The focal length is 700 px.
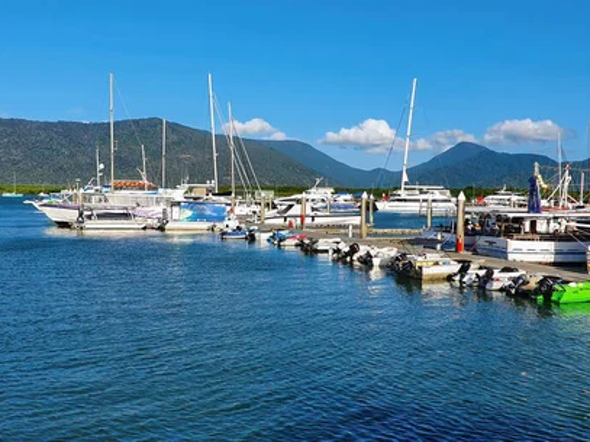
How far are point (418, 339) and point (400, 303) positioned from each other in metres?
8.37

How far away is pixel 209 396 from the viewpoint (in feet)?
64.8

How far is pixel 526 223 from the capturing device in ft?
163

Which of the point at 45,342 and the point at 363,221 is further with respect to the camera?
the point at 363,221

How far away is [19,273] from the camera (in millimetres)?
46217

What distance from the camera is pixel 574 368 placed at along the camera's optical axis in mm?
23428

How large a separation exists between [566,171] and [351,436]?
53.6m

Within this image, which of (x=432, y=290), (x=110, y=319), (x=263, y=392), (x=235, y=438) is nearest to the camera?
(x=235, y=438)

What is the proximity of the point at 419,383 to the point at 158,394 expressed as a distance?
7890 mm

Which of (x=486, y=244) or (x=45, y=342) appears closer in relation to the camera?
(x=45, y=342)

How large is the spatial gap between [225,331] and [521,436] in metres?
14.3

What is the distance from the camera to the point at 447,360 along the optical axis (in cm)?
2438

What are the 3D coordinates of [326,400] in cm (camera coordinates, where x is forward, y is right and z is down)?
(1952, 89, 503)

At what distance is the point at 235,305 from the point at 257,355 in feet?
34.6

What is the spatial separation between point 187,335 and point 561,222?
3213cm

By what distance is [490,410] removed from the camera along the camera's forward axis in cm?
1904

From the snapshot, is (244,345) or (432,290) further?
(432,290)

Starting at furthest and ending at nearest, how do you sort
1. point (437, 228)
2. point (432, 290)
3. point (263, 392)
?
1. point (437, 228)
2. point (432, 290)
3. point (263, 392)

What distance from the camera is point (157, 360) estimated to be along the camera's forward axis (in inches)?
930

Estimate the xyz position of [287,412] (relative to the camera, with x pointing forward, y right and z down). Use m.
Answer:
(18.55, -0.20, 5.10)

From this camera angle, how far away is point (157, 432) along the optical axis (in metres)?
16.9

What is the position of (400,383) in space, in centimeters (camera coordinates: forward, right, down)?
(2138, 322, 496)

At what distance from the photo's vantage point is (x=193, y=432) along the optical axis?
17.0 m
